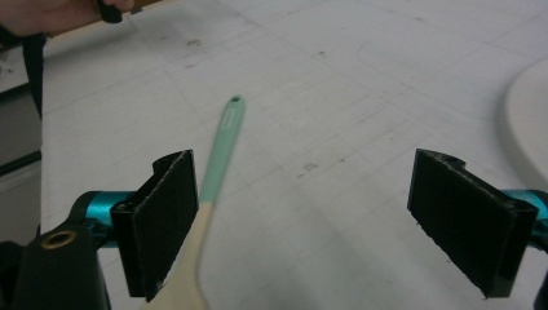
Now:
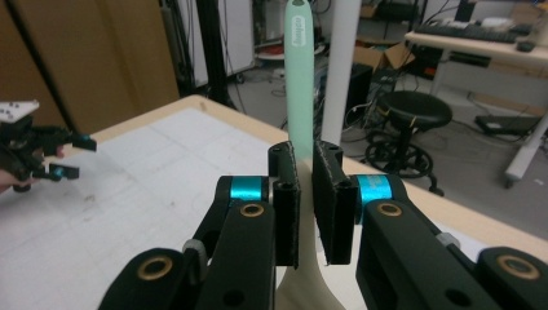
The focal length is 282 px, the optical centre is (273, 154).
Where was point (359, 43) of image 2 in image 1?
out of view
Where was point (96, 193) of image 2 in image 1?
[202, 37]
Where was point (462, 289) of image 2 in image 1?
on the gripper
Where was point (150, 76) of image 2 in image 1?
out of view
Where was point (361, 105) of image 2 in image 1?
out of view
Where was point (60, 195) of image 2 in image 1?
[156, 39]
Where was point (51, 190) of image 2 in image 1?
[145, 34]
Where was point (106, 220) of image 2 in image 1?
[217, 68]
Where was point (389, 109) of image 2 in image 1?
out of view
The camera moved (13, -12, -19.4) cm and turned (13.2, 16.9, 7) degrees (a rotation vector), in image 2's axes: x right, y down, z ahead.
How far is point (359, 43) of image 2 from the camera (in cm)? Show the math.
Same point in image 1: out of view, so can't triangulate
Estimated depth: about 277.1 cm
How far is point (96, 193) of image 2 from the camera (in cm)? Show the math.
Same point in image 1: (202, 37)
Lens distortion: small
With the camera's turn undone = (202, 37) rotated by (-13.2, -16.9, -7) degrees = (100, 113)
Shift in y = 113 - 193 = -80 px
Pixels from centre = 113 - 154 = -41 px
Depth = (focal length * move down - pixels from centre * move ahead) / shift = (282 * (-12) - (-41) * (-19.4)) / (-80) = (-3384 - 795.4) / (-80) = -4179.4 / (-80) = 52.2 cm
